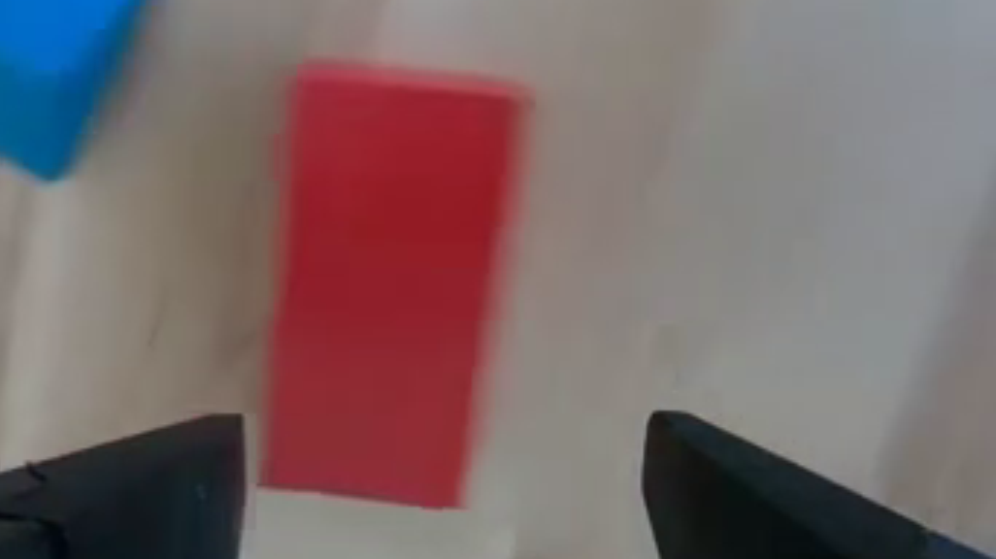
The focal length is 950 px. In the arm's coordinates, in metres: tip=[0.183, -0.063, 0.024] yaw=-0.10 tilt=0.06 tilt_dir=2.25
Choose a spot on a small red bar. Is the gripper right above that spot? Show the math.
Small red bar: at (394, 286)
Spot straight below the gripper: (439, 384)
Gap right in the image ≈ -0.006 m
Gap up in the image ≈ 0.014 m
Image right, in the arm's axes = (cos(yaw), sin(yaw)) = (cos(-0.10), sin(-0.10)) = (0.995, -0.100)
Image up, in the arm's axes = (-sin(yaw), cos(yaw)) = (0.100, 0.995)
Move = gap right × image right + gap up × image up = -0.006 × (0.995, -0.100) + 0.014 × (0.100, 0.995) = (-0.005, 0.015) m
Target = tip + move = (0.183, -0.063) + (-0.005, 0.015) = (0.178, -0.048) m
Distance to move = √((-0.005)² + 0.015²) = 0.016 m
Lined up (within 0.02 m)? 0.016 < 0.02, so yes
